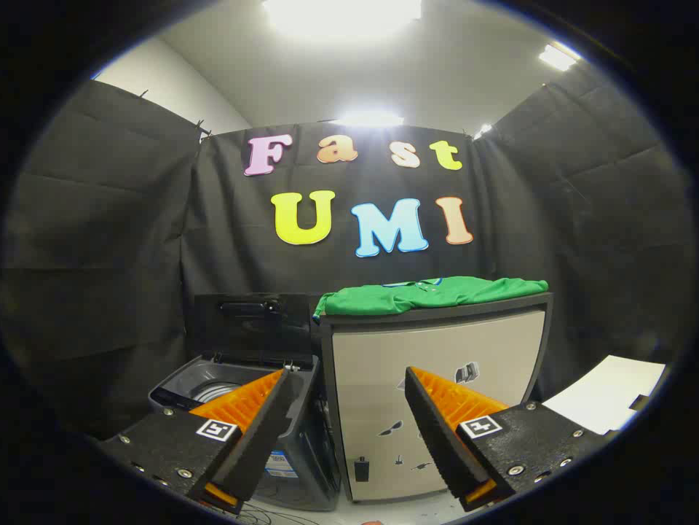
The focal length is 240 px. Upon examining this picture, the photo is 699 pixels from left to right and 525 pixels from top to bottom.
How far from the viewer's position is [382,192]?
1183mm

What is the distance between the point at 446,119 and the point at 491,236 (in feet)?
6.43

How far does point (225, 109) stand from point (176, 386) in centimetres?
239.9

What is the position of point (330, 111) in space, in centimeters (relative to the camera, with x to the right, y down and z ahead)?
(-20.5, -187.2, 207.3)

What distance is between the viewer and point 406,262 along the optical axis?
3.682ft

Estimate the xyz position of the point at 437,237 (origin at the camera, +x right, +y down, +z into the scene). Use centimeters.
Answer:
(43.8, -14.7, 113.3)

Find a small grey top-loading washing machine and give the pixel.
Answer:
(228, 386)

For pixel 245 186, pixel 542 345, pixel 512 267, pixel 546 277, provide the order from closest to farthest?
pixel 542 345 → pixel 546 277 → pixel 512 267 → pixel 245 186

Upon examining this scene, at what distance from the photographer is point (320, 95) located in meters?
1.82

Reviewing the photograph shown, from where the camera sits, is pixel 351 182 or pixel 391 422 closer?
pixel 391 422

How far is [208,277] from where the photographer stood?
98.3 centimetres

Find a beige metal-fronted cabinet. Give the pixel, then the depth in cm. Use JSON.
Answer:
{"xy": [395, 375], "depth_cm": 31.0}

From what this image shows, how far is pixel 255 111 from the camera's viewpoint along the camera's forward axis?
192.2cm

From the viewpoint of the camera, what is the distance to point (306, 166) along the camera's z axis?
118.7 centimetres

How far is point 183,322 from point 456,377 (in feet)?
3.57

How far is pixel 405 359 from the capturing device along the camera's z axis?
31.0 centimetres

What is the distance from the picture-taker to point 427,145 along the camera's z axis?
4.101ft

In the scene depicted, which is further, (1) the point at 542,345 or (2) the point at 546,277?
(2) the point at 546,277

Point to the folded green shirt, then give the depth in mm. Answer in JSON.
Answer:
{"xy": [429, 294], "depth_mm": 353}

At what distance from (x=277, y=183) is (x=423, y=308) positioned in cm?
111.4
